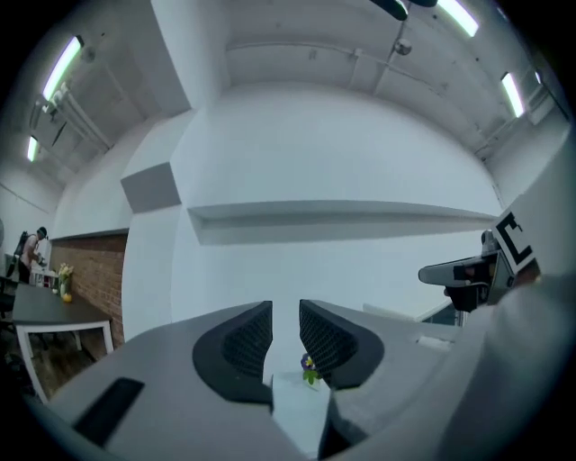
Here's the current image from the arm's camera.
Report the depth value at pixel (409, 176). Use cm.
The distance from the camera to pixel (409, 176) is 69.4 centimetres.

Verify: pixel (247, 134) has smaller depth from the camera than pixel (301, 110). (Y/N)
Y

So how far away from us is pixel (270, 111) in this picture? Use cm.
Seen from the camera, pixel (270, 111) lies at a depth of 82.1 centimetres.

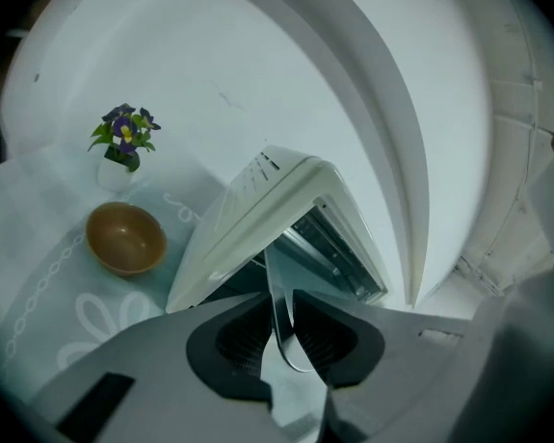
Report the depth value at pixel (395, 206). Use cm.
The distance from the camera to pixel (395, 206) is 68.2 centimetres.

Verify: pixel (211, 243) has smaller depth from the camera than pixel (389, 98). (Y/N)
Y

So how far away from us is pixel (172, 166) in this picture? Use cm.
Seen from the camera, pixel (172, 166) lies at a depth of 38.6 centimetres.

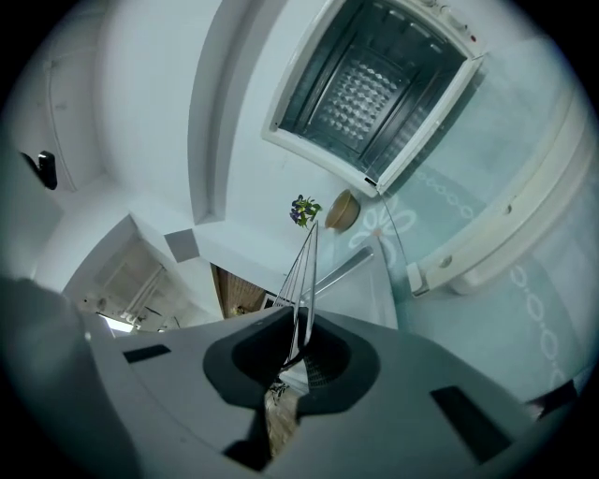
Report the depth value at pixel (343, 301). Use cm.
The distance from the camera to pixel (343, 301) is 28.8 centimetres.

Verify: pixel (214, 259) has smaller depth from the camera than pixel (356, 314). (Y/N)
N

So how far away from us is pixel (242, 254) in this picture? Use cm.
Seen from the camera, pixel (242, 254) lies at a depth of 90.7 centimetres.

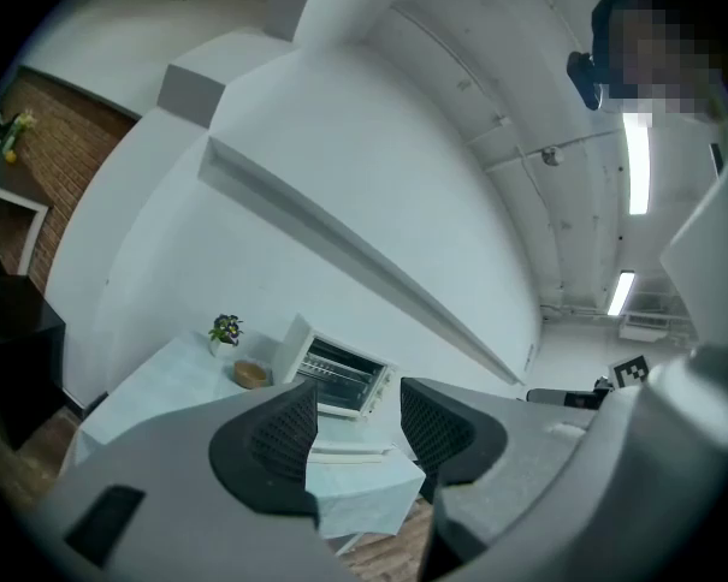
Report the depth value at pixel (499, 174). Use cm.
The distance from the camera to pixel (499, 174) is 149.4 centimetres.

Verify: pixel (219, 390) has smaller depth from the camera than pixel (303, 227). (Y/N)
Y

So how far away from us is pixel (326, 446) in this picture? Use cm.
Seen from the camera, pixel (326, 446) lies at a depth of 37.5 centimetres.

